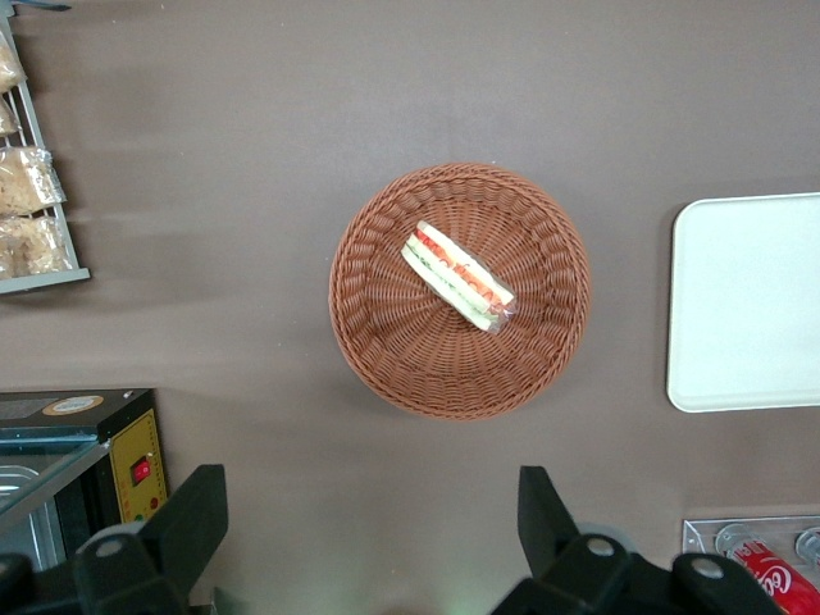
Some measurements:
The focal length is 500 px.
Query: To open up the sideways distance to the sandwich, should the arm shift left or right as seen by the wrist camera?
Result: Left.
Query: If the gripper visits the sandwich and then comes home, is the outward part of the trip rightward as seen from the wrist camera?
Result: Yes.
